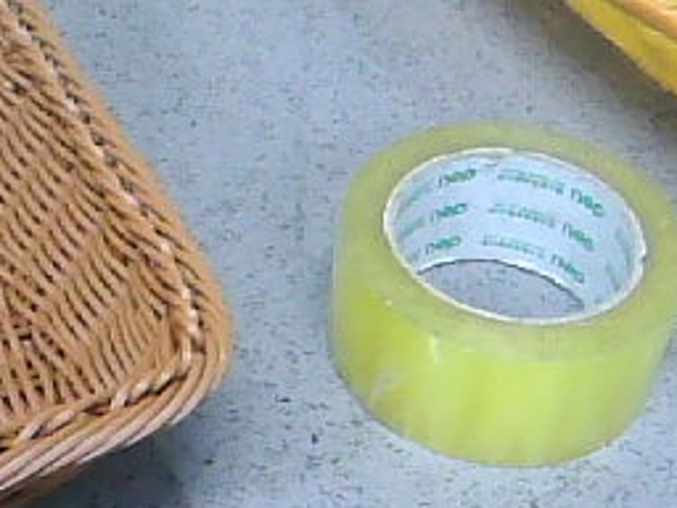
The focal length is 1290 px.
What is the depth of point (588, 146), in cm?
43.3
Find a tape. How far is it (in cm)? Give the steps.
Position in the image: (487, 387)
Opposite edges: (339, 228), (658, 356)
Span in pixels = sqrt((658 - 339)^2 + (356 - 228)^2) = 344 px
Actual span ≈ 10.3 cm
Depth = focal length * actual span / span in pixels = 1290 * 10.3 / 344 = 38.6 cm
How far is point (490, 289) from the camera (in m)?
0.454
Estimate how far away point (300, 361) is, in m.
0.419
